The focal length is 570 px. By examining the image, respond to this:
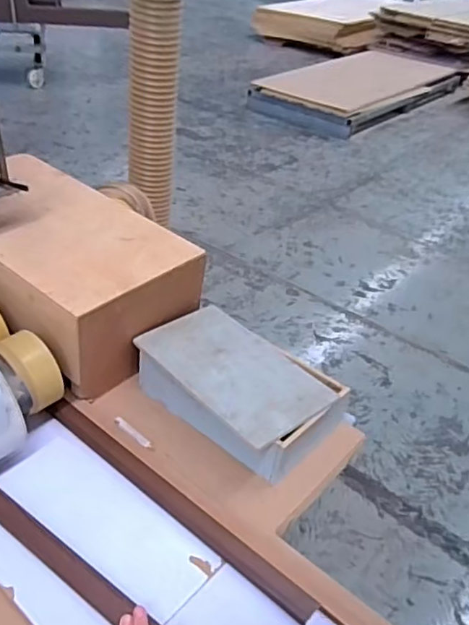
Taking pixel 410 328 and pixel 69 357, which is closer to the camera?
pixel 69 357

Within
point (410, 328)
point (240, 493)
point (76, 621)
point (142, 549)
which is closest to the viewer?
point (76, 621)

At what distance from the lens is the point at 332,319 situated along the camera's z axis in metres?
2.67

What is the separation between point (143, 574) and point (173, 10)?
1.25m

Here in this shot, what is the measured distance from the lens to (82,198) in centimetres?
104.9

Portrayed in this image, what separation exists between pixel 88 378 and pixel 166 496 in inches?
8.78

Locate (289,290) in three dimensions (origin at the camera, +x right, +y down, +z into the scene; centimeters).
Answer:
(26.3, -9.9, 283.6)

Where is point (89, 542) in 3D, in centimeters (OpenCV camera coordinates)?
(-18.2, 29.0, 68.1)

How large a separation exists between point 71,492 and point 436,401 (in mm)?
1852

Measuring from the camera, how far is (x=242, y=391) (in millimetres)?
827

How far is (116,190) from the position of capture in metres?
1.14

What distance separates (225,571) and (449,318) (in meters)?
2.34

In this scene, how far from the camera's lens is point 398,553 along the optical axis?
5.642ft

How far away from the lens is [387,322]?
2698mm

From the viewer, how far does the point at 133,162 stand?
1.53m

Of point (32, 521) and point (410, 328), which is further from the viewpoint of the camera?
point (410, 328)

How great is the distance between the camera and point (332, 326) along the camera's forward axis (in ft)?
8.60

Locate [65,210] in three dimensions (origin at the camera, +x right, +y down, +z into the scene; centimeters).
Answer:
(-30.3, -18.0, 100.7)

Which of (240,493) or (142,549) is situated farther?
(240,493)

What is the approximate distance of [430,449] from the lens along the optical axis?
2.09 meters

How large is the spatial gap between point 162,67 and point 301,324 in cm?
141.9

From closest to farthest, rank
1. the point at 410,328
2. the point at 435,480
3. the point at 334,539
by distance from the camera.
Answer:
the point at 334,539, the point at 435,480, the point at 410,328

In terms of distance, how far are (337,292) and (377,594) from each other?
154.6cm
